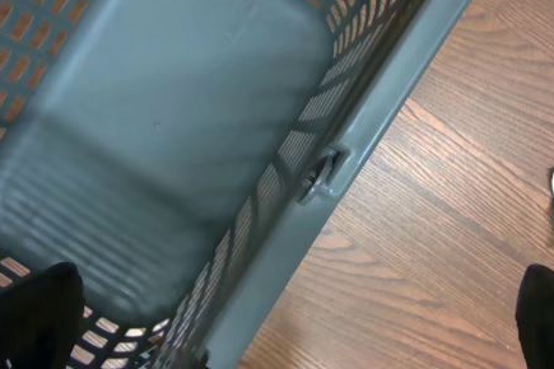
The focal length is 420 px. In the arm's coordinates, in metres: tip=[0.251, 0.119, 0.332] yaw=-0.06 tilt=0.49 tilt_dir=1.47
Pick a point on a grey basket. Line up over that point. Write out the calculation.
Grey basket: at (223, 36)
Where the gripper would land: (288, 232)
Offset right in the image ≈ -0.064 m
Offset up in the image ≈ 0.149 m
Image right, in the arm's axes = (cos(yaw), sin(yaw)) = (cos(-0.06), sin(-0.06)) = (0.998, -0.060)
Image up, in the arm's axes = (-sin(yaw), cos(yaw)) = (0.060, 0.998)
Move = offset right * image right + offset up * image up = -0.064 * (0.998, -0.060) + 0.149 * (0.060, 0.998) = (-0.055, 0.153) m
Goal = tip + move = (0.251, 0.119) + (-0.055, 0.153) = (0.196, 0.272) m
Distance to move = sqrt((-0.055)^2 + 0.153^2) = 0.163 m
Lined up before the move (within 0.02 m)? 0.163 >= 0.02, so no
